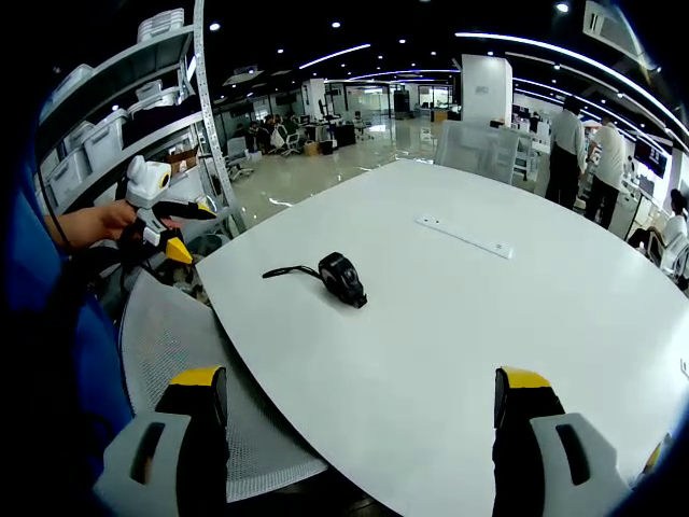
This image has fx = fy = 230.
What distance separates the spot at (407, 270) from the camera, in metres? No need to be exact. 0.5
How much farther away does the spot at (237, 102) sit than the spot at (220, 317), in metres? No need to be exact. 4.0
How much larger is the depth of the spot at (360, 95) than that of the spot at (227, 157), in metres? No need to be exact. 1.1
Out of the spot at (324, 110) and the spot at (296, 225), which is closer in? spot at (296, 225)
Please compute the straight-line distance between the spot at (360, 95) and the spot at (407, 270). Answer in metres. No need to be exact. 6.4
